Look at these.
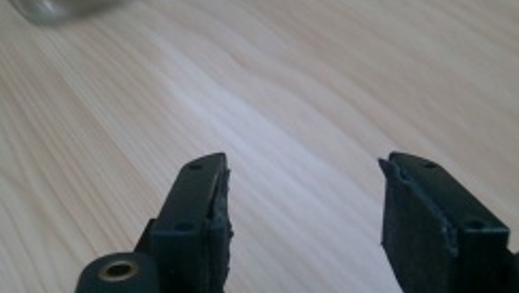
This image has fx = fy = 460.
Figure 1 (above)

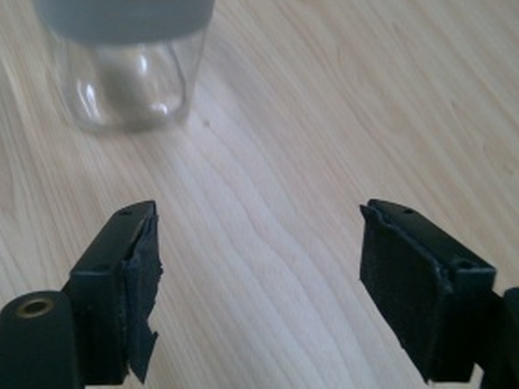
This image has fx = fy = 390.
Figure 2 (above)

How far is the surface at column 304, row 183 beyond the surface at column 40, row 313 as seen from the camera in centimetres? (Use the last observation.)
That's about 17 cm.

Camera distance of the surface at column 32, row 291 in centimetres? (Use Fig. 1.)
The camera is 16 cm from the surface at column 32, row 291.

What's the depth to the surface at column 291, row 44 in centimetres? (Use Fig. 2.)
The depth is 28 cm.

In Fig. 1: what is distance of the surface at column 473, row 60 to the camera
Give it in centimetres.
The surface at column 473, row 60 sits about 23 cm away.

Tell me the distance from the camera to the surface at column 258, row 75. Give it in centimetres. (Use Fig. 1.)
I'd estimate 22 cm.

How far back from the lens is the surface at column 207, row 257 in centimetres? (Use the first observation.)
Close to 7 cm.

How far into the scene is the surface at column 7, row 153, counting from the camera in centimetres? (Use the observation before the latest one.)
19 cm.

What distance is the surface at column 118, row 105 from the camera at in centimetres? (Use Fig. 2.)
22 cm, roughly.

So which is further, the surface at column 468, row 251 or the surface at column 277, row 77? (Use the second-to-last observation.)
the surface at column 277, row 77

